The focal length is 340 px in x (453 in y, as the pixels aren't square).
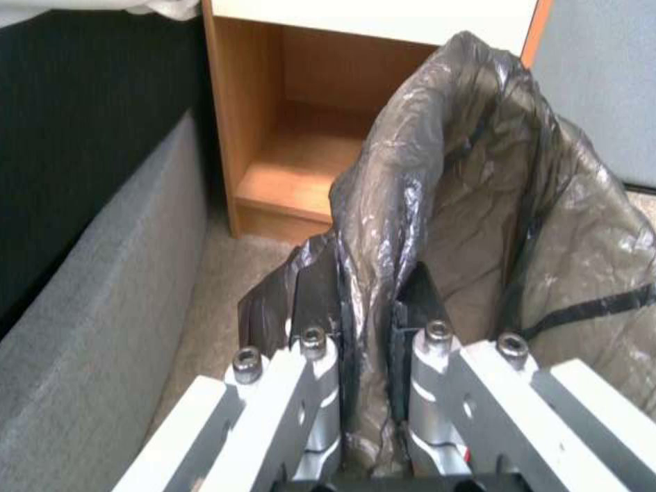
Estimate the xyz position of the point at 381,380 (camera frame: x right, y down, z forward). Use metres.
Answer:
(0.016, 0.031, 0.104)

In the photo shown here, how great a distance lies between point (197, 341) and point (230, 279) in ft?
0.29

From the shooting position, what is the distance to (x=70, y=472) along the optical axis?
0.26 meters

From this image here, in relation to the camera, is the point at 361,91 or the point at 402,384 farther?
the point at 361,91

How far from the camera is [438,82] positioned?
0.14m

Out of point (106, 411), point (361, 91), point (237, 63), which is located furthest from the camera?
point (361, 91)

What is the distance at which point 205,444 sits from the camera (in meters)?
0.08

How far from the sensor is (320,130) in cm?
63.5

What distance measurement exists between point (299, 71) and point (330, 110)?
8.3 centimetres

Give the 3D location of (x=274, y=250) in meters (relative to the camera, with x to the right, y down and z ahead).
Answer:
(-0.086, 0.006, 0.540)

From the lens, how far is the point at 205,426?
0.250 feet

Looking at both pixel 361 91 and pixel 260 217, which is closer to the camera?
pixel 260 217

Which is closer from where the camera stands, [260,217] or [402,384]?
[402,384]

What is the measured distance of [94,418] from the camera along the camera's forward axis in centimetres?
27.7

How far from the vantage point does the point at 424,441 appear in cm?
10.0

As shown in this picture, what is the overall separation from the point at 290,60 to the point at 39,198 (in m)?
0.51

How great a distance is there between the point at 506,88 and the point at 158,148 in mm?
335

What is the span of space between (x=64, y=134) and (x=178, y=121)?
0.507 feet

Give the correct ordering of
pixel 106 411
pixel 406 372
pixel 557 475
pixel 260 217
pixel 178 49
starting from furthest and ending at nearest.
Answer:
pixel 260 217 > pixel 178 49 > pixel 106 411 > pixel 406 372 > pixel 557 475

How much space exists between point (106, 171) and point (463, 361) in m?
0.32

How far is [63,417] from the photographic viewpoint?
9.56 inches

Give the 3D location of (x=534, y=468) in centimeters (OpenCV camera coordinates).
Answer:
(3.8, 3.1, 6.2)

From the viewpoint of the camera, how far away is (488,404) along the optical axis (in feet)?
0.24
